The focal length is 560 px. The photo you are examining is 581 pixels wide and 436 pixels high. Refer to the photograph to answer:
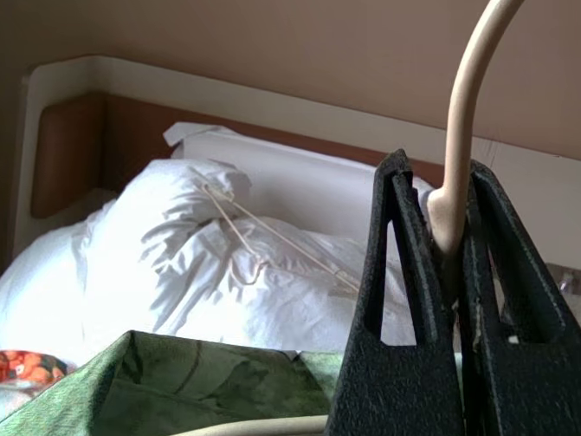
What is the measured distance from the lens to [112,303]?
1.090 m

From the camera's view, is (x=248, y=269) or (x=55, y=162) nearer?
(x=248, y=269)

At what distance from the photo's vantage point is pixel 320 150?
1629 millimetres

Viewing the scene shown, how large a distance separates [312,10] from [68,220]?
2.937 feet

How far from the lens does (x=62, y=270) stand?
50.21 inches

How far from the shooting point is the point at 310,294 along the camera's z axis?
1.112 metres

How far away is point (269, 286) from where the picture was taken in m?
1.098

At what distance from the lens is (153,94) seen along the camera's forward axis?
1.658 m

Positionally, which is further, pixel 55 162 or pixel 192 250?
pixel 55 162

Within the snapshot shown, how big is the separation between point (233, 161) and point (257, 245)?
42.2 centimetres

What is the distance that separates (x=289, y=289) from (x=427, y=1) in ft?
3.090

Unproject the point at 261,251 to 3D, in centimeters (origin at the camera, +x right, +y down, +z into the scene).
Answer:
(-5.6, 6.8, 118.1)

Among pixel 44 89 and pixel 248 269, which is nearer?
pixel 248 269

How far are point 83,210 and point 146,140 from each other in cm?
26.0

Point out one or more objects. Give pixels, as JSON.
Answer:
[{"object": "hanger", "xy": [479, 48]}]

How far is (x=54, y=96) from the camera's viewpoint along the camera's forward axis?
5.152 feet

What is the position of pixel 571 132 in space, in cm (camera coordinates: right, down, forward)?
(86.1, -26.3, 158.6)

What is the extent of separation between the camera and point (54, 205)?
1624mm
